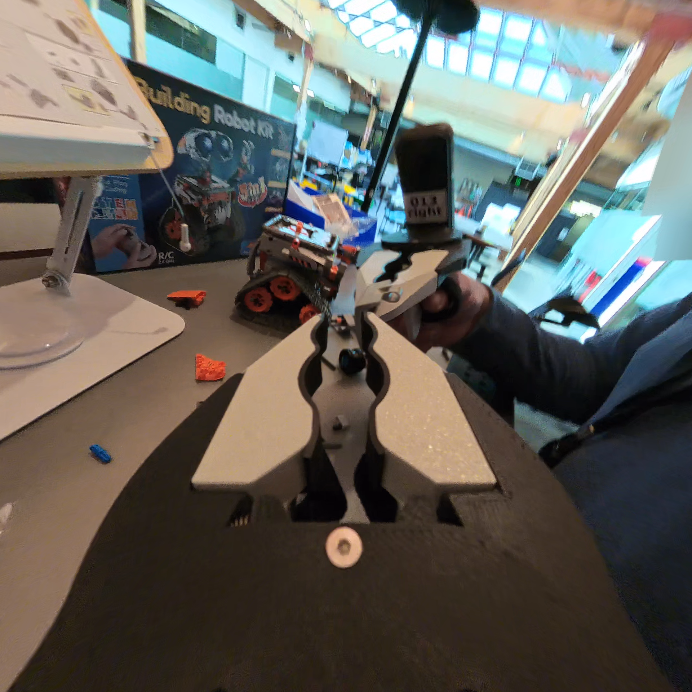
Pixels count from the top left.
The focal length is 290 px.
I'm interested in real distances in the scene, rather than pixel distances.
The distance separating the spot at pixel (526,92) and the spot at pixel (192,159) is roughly 640.5 centimetres.
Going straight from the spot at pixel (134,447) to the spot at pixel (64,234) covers 22.1 centimetres.
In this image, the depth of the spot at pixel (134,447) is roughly 21.8 centimetres.
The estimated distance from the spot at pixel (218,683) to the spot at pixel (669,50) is 459.5 centimetres.
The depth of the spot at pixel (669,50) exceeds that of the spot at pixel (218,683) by 249.4 centimetres.
